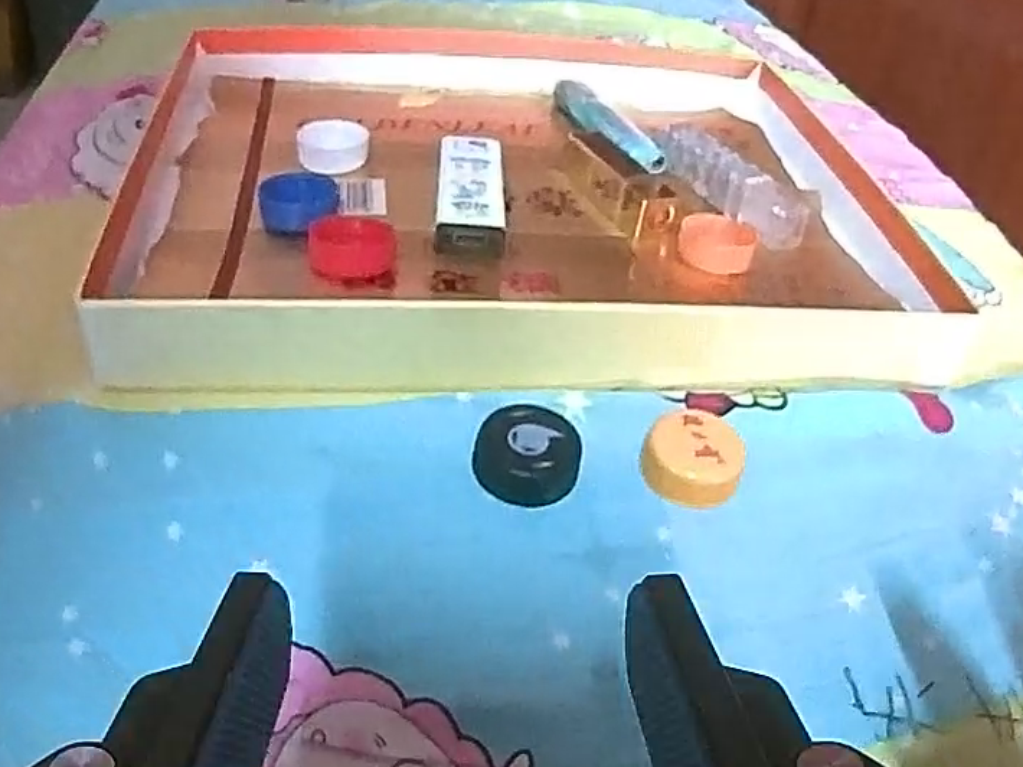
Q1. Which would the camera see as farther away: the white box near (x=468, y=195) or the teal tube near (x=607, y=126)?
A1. teal tube

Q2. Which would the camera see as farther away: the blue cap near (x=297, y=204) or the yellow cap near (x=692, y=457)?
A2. blue cap

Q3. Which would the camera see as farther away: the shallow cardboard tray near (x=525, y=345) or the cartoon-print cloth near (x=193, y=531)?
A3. shallow cardboard tray

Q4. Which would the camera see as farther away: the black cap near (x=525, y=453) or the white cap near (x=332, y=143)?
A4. white cap

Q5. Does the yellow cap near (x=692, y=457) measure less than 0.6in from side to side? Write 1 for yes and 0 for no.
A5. 0

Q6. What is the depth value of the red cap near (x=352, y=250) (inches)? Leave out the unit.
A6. 11.6

